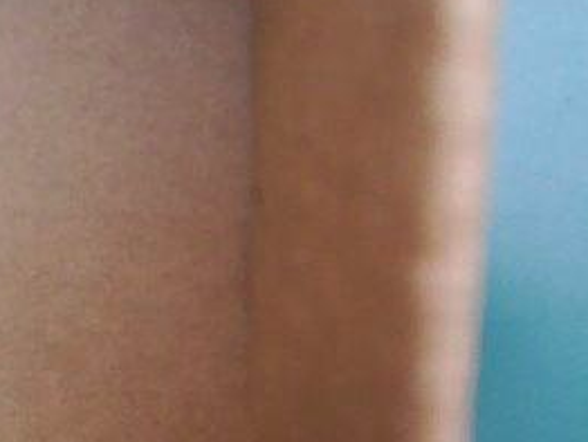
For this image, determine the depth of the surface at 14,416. 158mm
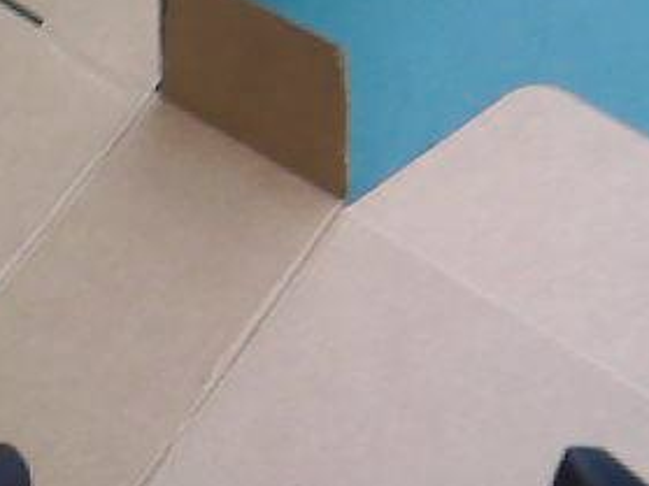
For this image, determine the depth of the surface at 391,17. 507mm
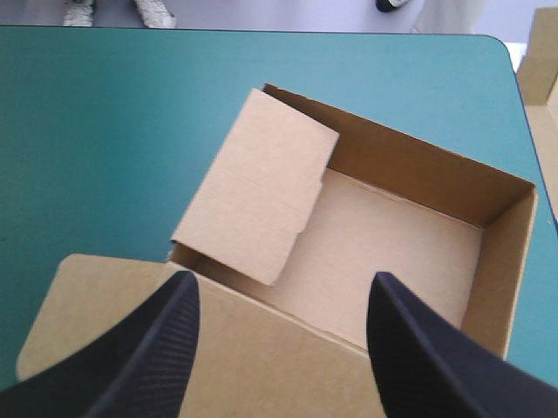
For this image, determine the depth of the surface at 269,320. 305mm
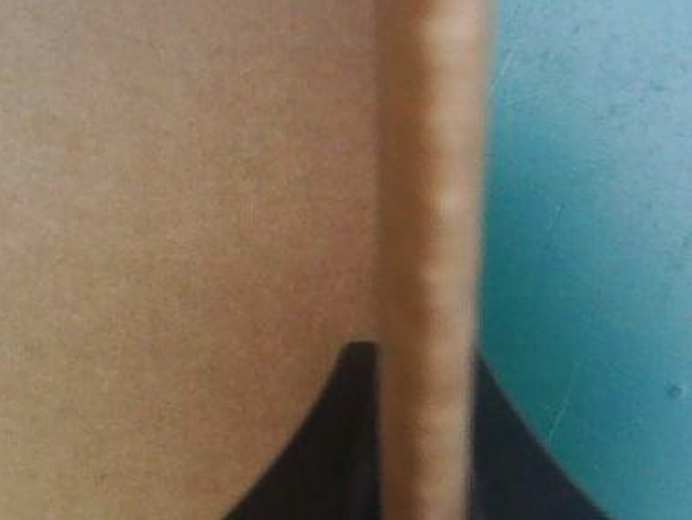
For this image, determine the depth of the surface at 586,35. 300mm
